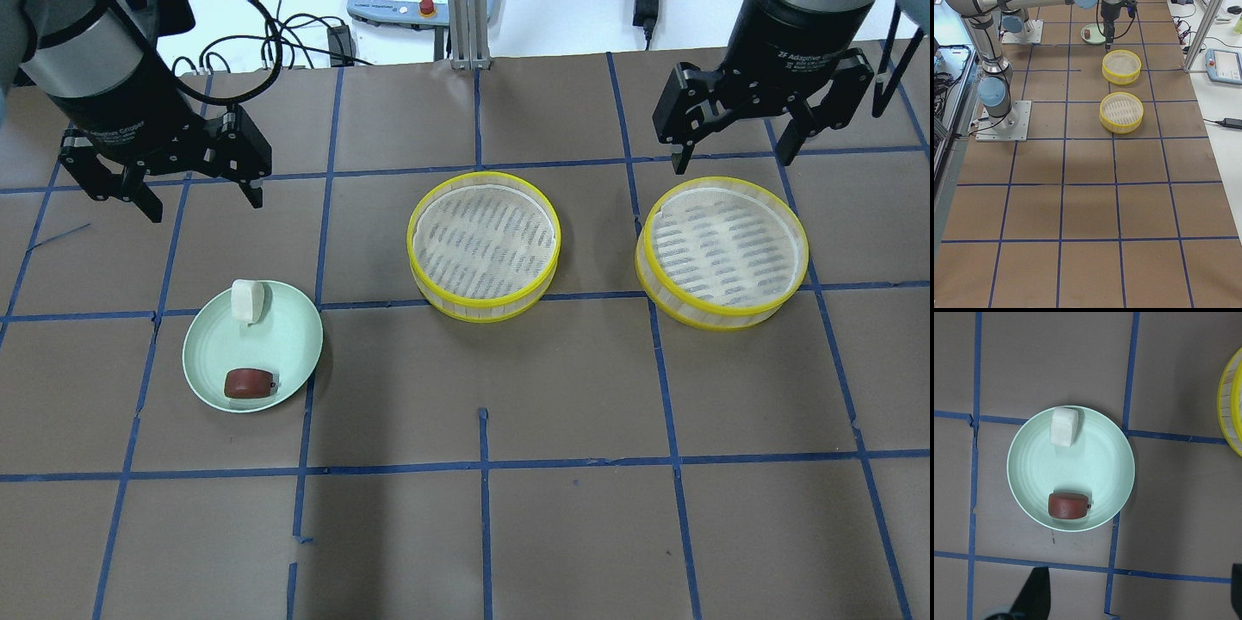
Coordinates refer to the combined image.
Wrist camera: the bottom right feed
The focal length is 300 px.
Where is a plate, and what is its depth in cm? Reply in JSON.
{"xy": [1098, 462], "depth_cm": 49.0}
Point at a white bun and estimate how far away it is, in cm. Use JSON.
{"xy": [1065, 427], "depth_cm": 44.5}
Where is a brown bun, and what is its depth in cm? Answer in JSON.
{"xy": [1069, 506], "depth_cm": 45.9}
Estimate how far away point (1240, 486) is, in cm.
50.4
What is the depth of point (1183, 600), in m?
0.553
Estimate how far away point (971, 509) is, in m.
0.511
